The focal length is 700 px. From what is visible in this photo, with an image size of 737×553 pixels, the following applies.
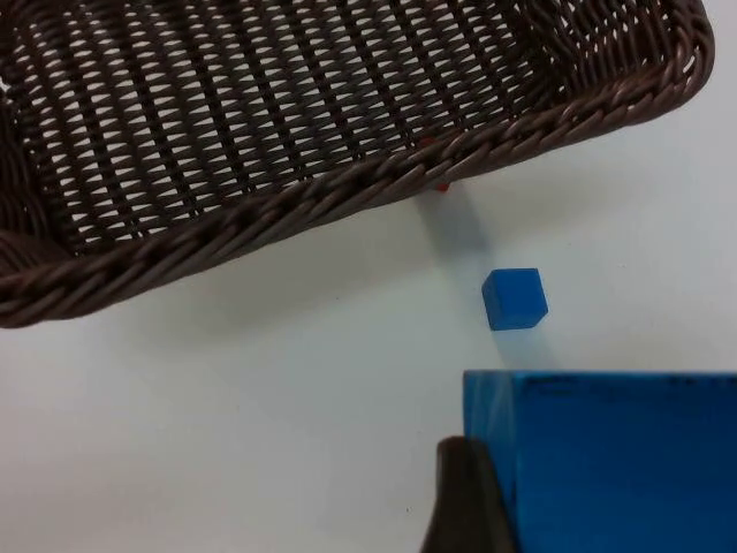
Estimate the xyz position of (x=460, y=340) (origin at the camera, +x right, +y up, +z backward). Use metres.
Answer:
(0.057, -0.027, -0.430)

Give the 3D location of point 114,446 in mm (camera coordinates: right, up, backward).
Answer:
(-133, -79, -373)

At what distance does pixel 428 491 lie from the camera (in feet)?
1.281

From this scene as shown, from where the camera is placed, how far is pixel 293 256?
435 mm

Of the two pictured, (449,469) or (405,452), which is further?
(405,452)

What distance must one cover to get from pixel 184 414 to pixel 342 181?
0.608 feet

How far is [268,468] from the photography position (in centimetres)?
38.1

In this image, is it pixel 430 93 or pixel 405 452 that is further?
pixel 430 93

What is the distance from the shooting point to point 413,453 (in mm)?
397

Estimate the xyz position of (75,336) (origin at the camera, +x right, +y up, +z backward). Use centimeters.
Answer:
(-16.2, -2.2, -39.3)

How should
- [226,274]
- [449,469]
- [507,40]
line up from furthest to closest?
1. [507,40]
2. [226,274]
3. [449,469]

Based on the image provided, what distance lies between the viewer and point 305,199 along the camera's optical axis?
0.263 metres

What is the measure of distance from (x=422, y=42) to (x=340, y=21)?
0.057m

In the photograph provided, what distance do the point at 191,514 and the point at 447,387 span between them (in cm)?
15.9

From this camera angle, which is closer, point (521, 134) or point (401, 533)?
point (521, 134)

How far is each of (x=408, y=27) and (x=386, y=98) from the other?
2.50 inches

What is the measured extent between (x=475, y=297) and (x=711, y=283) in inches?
6.56

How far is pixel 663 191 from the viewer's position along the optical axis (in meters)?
0.502

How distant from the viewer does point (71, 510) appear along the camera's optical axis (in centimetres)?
35.7

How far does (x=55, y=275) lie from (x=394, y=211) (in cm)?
25.1

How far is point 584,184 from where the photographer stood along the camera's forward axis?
1.619 feet

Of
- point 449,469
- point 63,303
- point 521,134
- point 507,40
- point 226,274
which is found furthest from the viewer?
point 507,40

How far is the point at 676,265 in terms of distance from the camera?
0.478m
